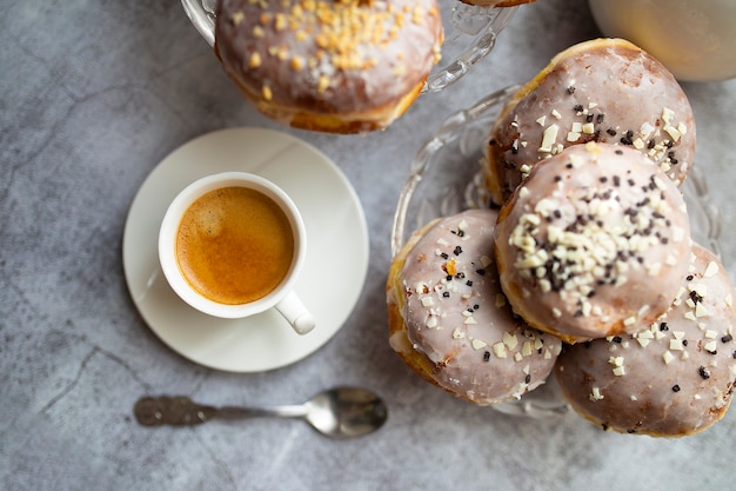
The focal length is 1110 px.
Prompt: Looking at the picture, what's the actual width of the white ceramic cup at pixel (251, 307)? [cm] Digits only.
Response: 6.7

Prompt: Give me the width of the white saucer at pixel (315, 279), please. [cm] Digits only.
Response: 11.9

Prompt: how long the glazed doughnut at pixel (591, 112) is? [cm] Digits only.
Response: 8.6

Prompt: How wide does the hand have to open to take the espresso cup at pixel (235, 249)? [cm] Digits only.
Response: 7.0

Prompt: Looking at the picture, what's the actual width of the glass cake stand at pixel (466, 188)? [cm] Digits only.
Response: 15.6

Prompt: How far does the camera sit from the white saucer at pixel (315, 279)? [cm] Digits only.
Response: 54.0

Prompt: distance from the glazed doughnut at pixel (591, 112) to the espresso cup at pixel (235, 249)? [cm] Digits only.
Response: 17.7

